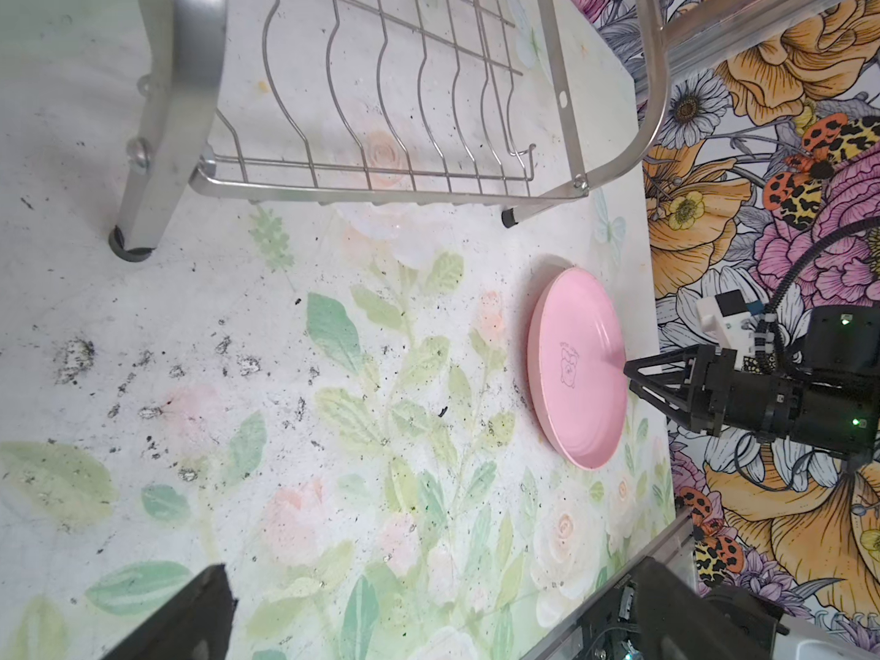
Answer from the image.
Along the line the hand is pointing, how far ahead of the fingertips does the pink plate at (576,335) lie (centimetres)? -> Roughly 37.0 cm ahead of the tips.
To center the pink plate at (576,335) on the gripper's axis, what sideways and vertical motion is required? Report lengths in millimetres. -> Move 165 mm to the right and 107 mm down.
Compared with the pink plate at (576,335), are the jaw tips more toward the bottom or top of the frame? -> The jaw tips are closer to the bottom edge than the pink plate at (576,335).
